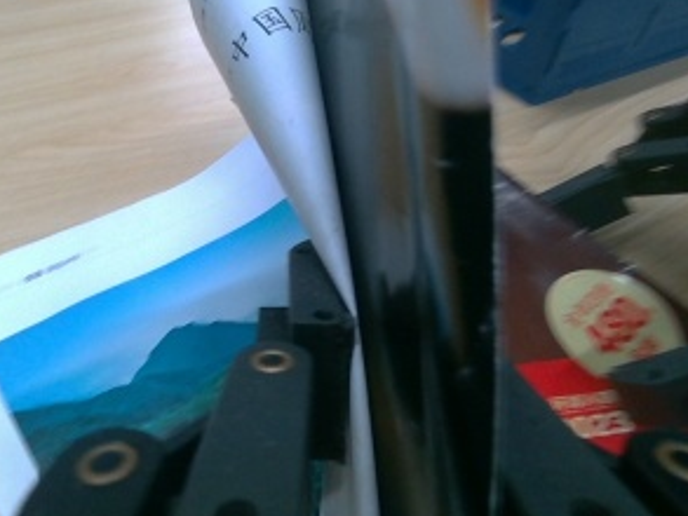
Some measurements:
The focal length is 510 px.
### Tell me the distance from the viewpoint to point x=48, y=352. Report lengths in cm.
16.6

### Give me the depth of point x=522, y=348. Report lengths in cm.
18.6

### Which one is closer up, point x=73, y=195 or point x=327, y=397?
point x=327, y=397

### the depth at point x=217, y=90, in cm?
28.9

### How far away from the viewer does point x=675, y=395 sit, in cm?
15.6

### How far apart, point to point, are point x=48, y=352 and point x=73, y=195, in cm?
8.3

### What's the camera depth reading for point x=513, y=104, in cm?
31.1

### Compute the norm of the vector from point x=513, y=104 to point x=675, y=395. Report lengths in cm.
20.3

